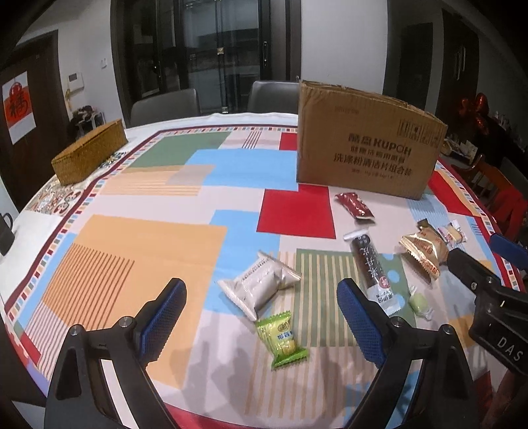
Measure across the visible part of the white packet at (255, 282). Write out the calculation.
True size ~ 5.5 cm
Edge pixels: (234, 303), (280, 261)
Size in pixels = sqrt((280 - 234)**2 + (303 - 261)**2) = 62 px
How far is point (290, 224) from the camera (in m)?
0.249
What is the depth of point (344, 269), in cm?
19.9
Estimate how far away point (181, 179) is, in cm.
33.2
